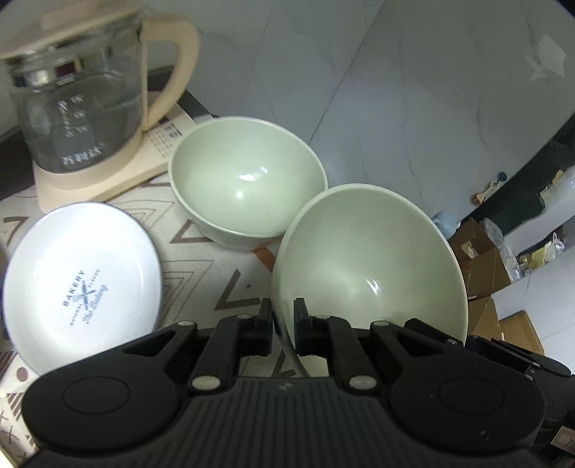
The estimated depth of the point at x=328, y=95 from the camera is 30.6 in.
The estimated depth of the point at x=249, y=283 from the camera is 10.2 in.
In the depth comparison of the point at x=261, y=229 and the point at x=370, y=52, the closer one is the point at x=261, y=229.
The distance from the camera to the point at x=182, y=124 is 11.9 in.
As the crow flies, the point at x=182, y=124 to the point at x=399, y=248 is 11.4 in.
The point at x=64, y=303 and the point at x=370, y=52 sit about 34.8 in from each other.
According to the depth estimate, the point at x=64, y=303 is 7.4 in from the camera.
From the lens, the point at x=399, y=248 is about 8.2 in away.
